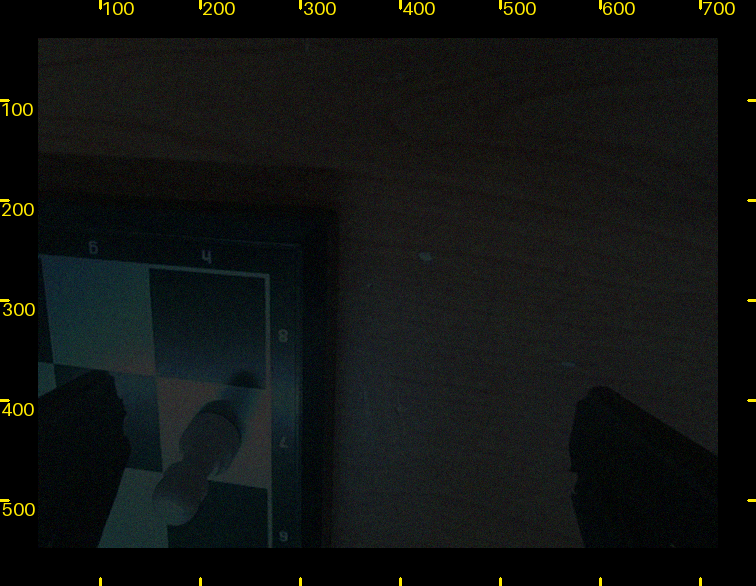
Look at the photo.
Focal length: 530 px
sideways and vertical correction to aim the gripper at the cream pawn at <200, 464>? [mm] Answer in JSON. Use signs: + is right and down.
{"right_mm": -38, "down_mm": 41}

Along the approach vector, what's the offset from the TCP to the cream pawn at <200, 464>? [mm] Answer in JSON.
{"estimate_mm": 21}

